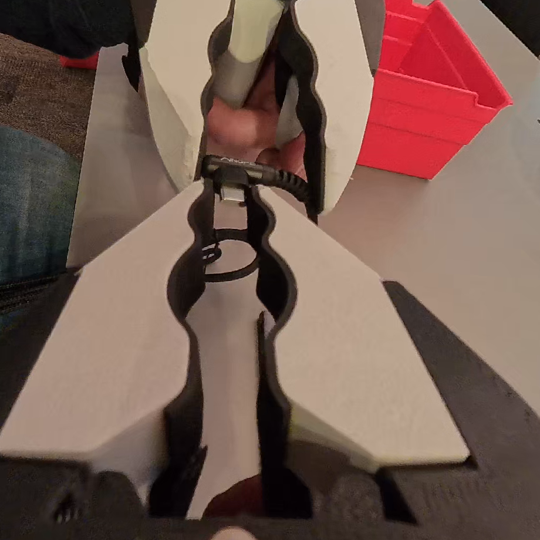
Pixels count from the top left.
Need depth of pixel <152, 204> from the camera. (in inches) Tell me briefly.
Pixel <152, 204> is at a depth of 13.6 inches.
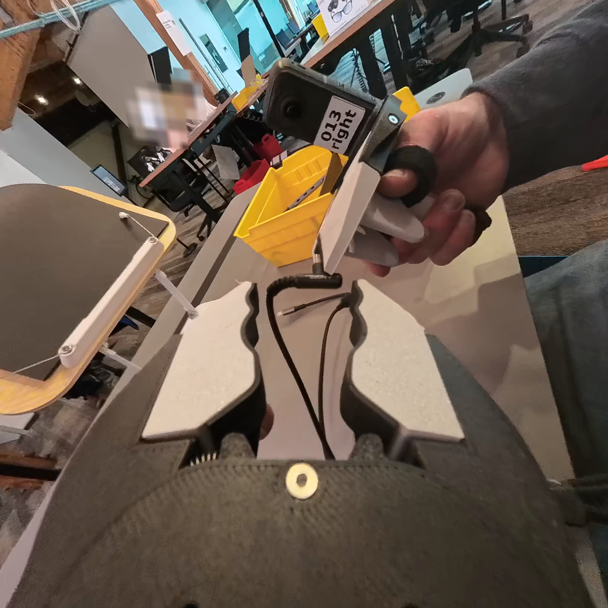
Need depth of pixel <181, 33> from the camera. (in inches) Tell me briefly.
Pixel <181, 33> is at a depth of 136.4 inches.
